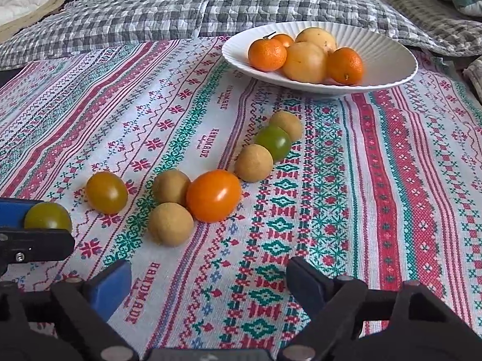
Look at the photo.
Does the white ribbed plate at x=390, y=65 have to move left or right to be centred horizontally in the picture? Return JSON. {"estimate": "left"}
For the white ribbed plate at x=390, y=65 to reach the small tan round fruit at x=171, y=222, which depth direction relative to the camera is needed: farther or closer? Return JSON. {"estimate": "closer"}
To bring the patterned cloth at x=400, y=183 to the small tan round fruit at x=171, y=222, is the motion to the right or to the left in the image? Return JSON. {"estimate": "left"}
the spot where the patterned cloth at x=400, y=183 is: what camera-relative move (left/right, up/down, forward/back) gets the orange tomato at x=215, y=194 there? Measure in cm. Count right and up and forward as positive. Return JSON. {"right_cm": 13.2, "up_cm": 0.8, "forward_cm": 0.5}
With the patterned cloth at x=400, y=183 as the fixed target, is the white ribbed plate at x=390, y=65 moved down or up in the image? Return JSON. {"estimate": "down"}
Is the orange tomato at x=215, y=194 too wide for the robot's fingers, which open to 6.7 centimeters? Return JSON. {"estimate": false}
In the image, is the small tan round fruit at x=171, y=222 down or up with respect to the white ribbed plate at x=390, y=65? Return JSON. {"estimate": "down"}
